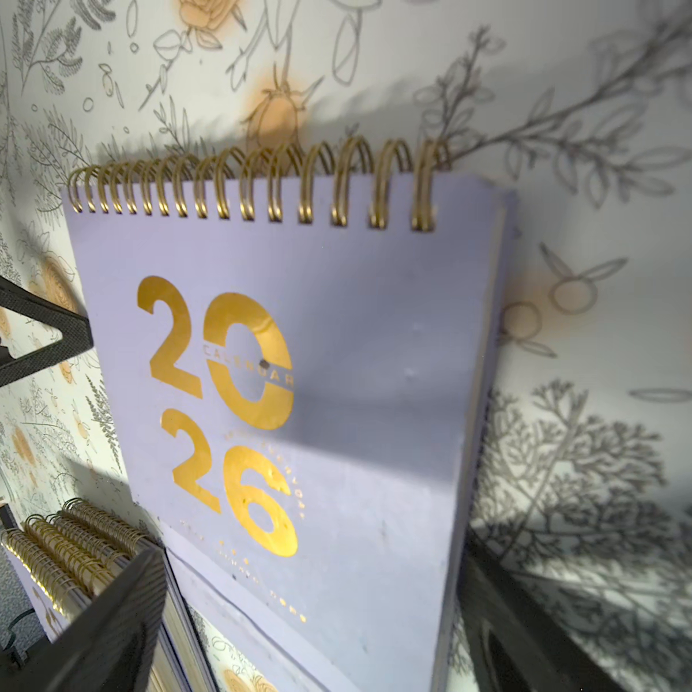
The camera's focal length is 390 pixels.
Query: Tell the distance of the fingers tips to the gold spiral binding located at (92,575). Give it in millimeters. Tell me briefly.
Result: roughly 189 millimetres
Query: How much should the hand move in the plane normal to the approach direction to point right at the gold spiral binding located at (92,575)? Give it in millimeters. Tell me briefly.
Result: Shift 124 millimetres to the left and 118 millimetres down.
